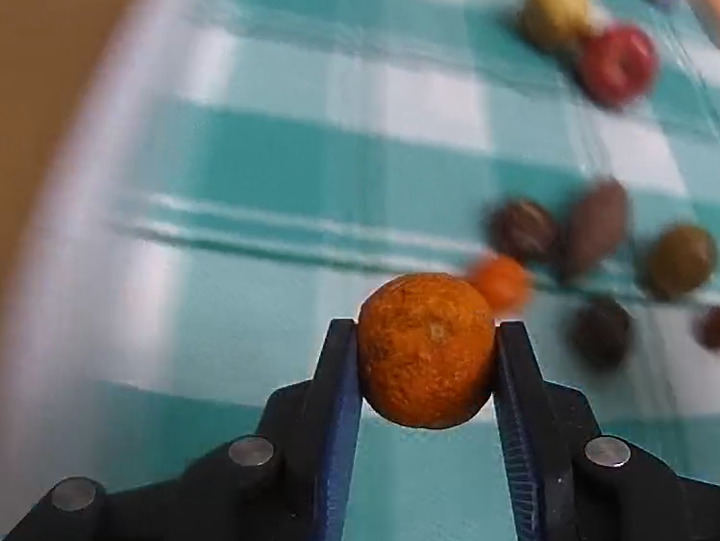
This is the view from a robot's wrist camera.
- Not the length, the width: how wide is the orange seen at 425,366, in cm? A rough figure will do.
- Best guess: 3cm.
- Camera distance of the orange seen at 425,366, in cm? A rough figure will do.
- It's 11cm away.
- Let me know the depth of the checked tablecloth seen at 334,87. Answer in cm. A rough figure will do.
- The camera is 38cm from the checked tablecloth seen at 334,87.
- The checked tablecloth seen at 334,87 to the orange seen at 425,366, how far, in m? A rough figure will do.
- I'd say 0.30m.
